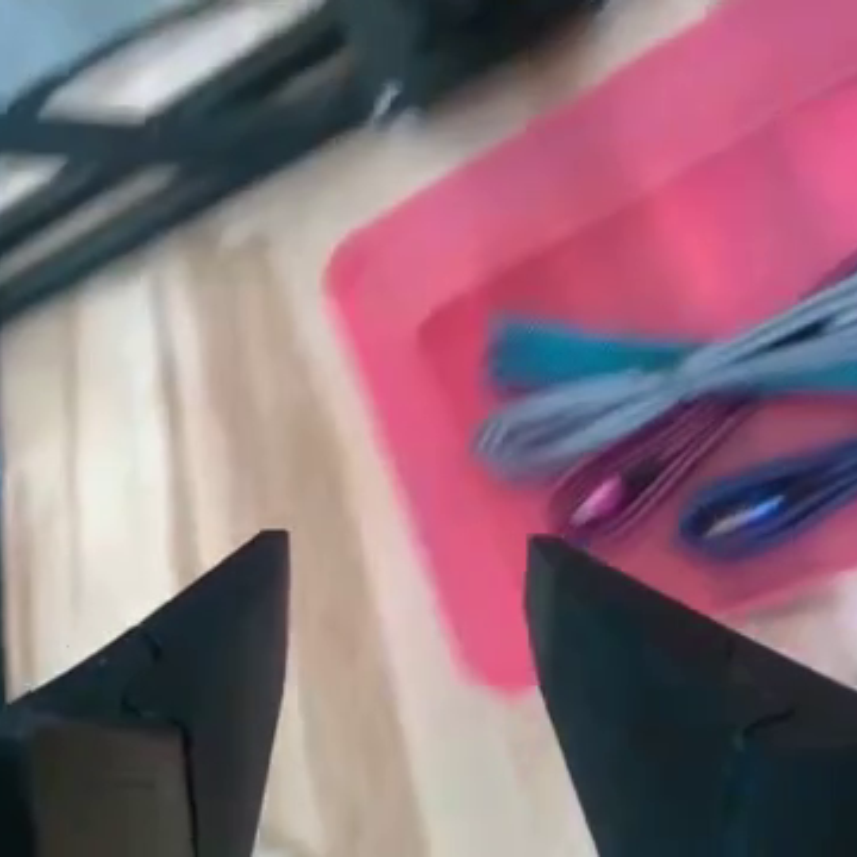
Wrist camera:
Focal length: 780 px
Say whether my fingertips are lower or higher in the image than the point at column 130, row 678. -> higher
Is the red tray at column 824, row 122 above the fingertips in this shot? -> yes
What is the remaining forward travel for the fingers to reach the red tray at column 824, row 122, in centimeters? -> approximately 22.6 cm
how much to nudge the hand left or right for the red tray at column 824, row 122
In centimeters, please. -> 17.9 cm to the right
